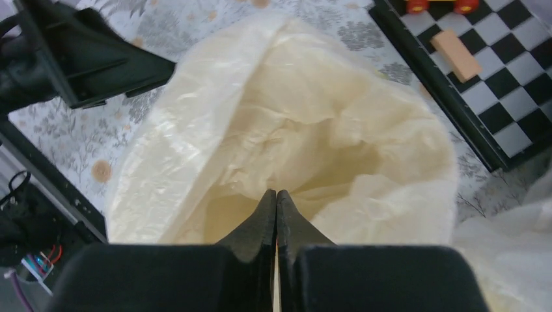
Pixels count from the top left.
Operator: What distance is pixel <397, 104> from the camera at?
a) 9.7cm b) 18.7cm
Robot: b)
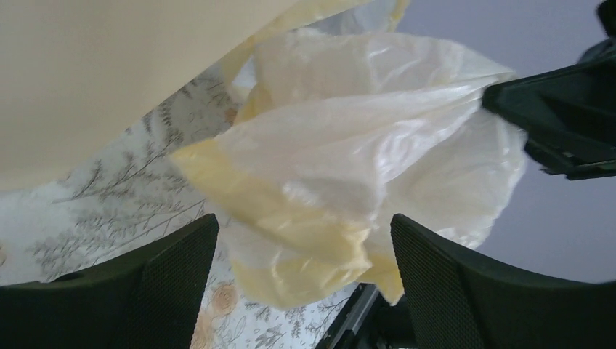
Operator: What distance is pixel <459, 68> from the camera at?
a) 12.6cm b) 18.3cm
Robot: b)
